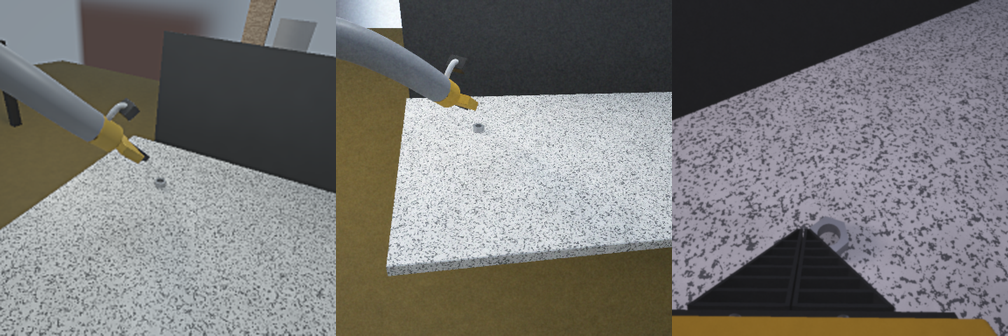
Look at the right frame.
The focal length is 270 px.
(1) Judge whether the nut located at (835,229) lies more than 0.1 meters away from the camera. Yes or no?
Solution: Yes.
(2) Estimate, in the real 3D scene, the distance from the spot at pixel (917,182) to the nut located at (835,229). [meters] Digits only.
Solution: 0.109
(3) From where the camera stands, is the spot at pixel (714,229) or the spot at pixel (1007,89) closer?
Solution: spot at pixel (714,229)
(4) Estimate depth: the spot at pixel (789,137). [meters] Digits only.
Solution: 0.336
